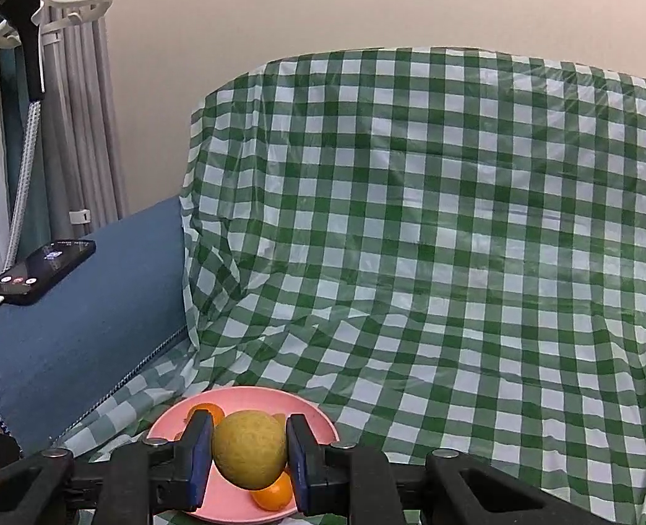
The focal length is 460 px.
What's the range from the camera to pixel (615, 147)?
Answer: 67.5 centimeters
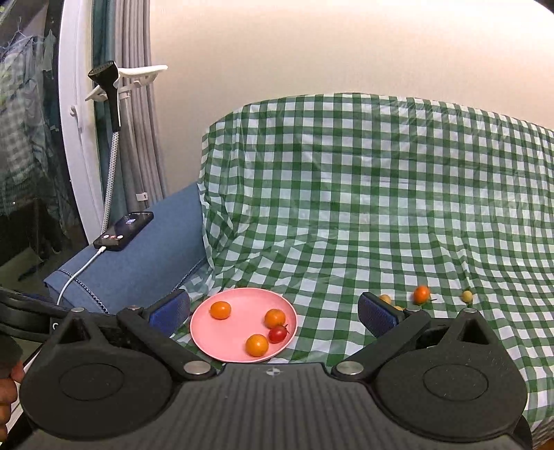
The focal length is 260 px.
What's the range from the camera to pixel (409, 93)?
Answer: 72.6 centimeters
